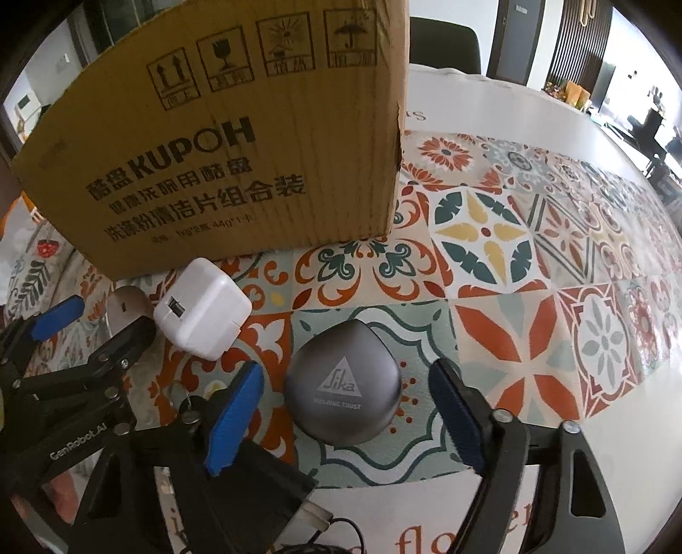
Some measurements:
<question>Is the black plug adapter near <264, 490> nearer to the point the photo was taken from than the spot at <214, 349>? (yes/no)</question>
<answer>Yes</answer>
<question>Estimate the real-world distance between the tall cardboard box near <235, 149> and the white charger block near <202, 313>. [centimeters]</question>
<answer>It comes to 7.4 centimeters.</answer>
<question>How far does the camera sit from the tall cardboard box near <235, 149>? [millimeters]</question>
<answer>That's 90 millimeters.</answer>
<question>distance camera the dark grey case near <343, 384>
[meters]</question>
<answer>The dark grey case near <343, 384> sits about 0.106 meters away.</answer>
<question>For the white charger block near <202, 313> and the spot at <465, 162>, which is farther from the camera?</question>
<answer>The spot at <465, 162> lies farther out.</answer>
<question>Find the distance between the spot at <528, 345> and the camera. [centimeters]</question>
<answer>13.2 centimeters from the camera.</answer>
